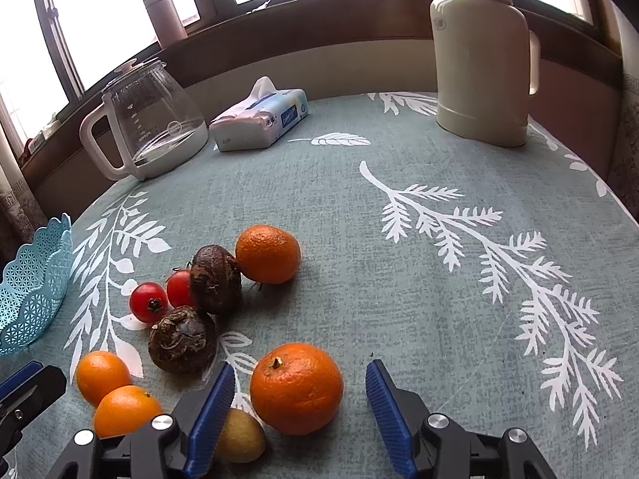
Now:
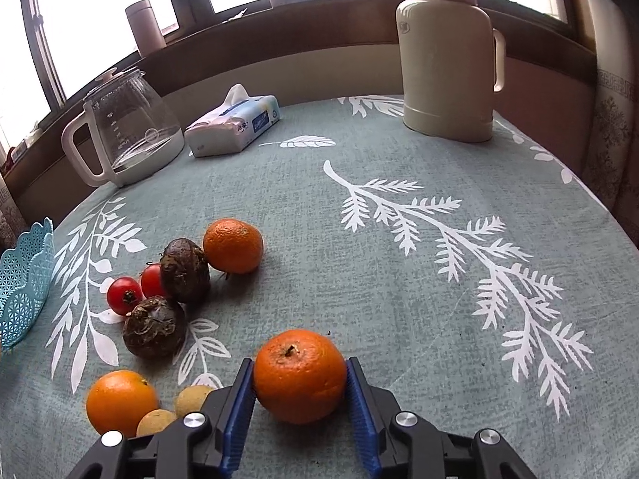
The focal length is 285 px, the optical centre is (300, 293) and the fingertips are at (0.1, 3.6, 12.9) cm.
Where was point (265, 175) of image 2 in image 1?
[297, 174]
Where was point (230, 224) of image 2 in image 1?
[267, 231]
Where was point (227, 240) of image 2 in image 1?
[263, 250]
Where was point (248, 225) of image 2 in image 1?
[284, 232]
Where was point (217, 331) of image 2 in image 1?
[251, 347]
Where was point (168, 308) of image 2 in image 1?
[198, 320]
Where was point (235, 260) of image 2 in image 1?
[271, 271]
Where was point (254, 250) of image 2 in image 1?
[292, 261]
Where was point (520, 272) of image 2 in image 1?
[561, 294]
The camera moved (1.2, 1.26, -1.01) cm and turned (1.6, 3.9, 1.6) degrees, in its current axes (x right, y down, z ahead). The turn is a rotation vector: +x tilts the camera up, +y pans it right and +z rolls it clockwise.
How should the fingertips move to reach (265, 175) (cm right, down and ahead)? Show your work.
Same point in image 1: (297, 174)
Lens distortion: too large to triangulate
Depth by eye ≈ 26.6 cm
Right of the camera ≈ -3.5 cm
Down from the camera ≈ -11.8 cm
From the fingertips = (right, down, depth) − fingertips = (-3.5, -11.8, 26.6) − (0.1, 3.6, 12.9) = (-3.6, -15.4, 13.7) cm
Between the fingers? no
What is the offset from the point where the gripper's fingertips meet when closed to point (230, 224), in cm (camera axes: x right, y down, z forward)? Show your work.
Same point in image 1: (267, 231)
Lens distortion: too large to triangulate
Depth by eye ≈ 16.9 cm
Right of the camera ≈ -4.3 cm
Down from the camera ≈ -4.3 cm
From the fingertips = (right, down, depth) − fingertips = (-4.3, -4.3, 16.9) − (0.1, 3.6, 12.9) = (-4.4, -7.9, 4.0) cm
Between the fingers? no
